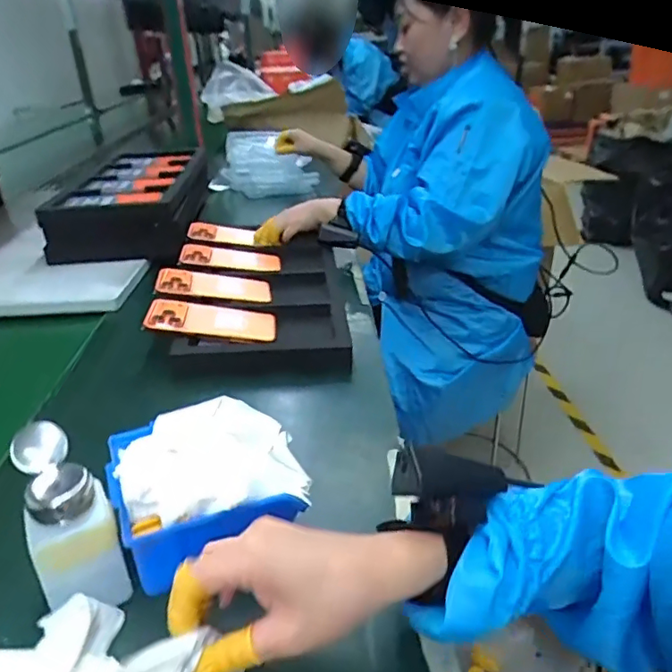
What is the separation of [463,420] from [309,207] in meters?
0.523

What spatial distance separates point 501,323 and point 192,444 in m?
0.745

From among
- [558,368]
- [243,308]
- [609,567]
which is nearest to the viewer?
[609,567]

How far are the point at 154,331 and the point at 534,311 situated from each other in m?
0.742

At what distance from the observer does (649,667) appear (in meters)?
0.351

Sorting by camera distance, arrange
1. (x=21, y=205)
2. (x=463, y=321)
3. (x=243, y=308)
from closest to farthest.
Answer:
(x=243, y=308)
(x=463, y=321)
(x=21, y=205)

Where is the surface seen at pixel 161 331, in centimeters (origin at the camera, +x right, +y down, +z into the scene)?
(-21.0, -0.5, 66.3)

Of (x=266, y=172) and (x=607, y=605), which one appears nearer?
(x=607, y=605)

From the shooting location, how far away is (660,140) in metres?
1.894

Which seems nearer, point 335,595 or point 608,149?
point 335,595

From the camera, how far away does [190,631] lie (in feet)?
1.008

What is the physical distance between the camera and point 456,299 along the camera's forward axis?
102.6 cm

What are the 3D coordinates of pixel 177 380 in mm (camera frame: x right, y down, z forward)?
(-182, 51, 632)

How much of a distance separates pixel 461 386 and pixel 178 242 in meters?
0.579

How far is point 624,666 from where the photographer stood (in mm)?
355

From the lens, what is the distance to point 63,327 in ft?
2.686

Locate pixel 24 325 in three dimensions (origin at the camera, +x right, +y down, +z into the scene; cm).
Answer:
(-45.6, -1.5, 80.7)

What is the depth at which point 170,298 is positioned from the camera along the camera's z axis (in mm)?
722

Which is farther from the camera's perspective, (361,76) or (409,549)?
(361,76)

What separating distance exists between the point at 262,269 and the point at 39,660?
60.7 centimetres

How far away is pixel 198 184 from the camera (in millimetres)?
1189

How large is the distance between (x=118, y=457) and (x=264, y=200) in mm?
907

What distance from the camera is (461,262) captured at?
3.139 feet
